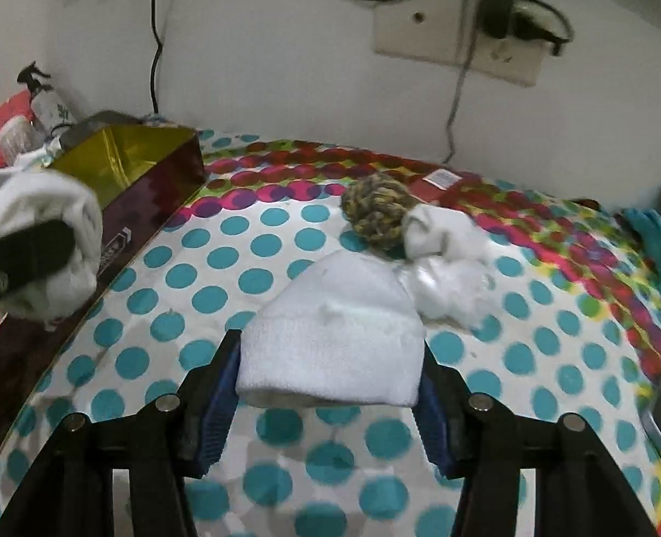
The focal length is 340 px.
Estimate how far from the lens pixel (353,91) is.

12.8 inches

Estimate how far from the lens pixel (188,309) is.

8.3 inches

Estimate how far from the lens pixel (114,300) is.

8.3 inches

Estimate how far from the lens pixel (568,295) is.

8.8 inches

